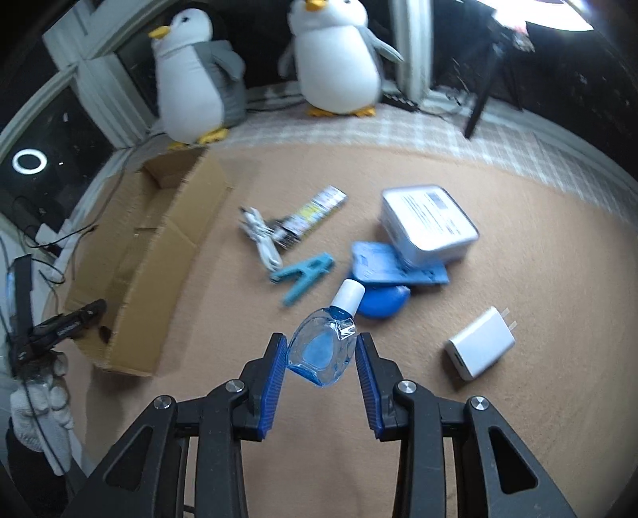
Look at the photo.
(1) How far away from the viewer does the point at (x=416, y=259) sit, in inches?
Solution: Around 6.9 in
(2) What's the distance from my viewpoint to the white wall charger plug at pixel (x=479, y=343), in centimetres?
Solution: Around 14.4 cm
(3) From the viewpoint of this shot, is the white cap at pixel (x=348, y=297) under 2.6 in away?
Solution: No
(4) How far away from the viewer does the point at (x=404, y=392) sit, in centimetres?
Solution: Around 7.2 cm
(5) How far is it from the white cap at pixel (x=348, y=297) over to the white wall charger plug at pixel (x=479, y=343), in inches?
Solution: Around 4.2 in
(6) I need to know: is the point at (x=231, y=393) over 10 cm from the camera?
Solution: No
